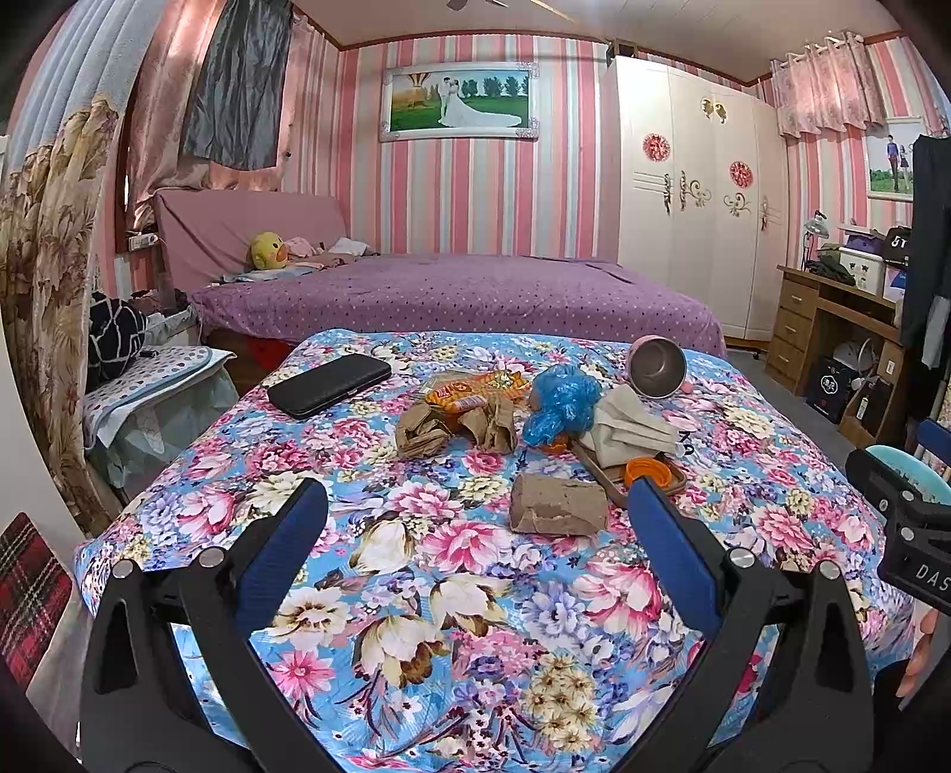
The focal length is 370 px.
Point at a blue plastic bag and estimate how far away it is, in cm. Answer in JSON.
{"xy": [562, 405], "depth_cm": 30.1}
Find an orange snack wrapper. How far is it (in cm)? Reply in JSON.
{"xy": [476, 388], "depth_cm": 38.5}
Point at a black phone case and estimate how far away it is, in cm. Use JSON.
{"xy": [328, 385], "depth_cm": 41.3}
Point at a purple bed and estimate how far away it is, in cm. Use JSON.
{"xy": [452, 298], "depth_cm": 114.7}
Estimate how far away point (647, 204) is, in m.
2.13
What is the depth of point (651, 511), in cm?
9.3
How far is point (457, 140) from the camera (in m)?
2.60
